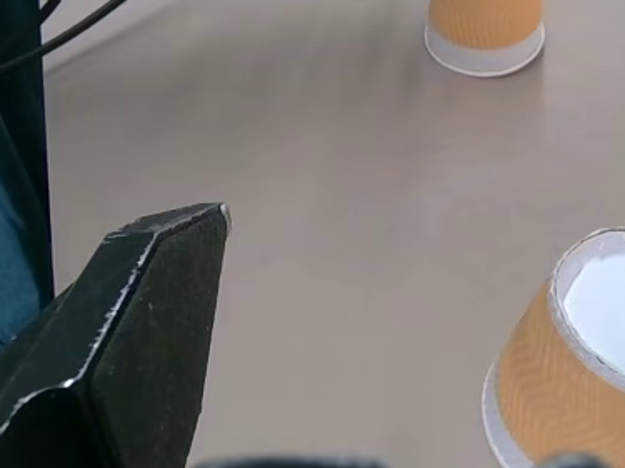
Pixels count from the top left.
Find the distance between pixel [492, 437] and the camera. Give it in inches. Roughly 9.6 inches
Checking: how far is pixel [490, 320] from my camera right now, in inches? Roughly 10.8 inches
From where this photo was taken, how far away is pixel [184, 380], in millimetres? Roughly 82 millimetres
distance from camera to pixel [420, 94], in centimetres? Roughly 36.5 centimetres
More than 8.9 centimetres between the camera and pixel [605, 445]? Yes
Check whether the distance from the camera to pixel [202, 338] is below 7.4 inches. Yes
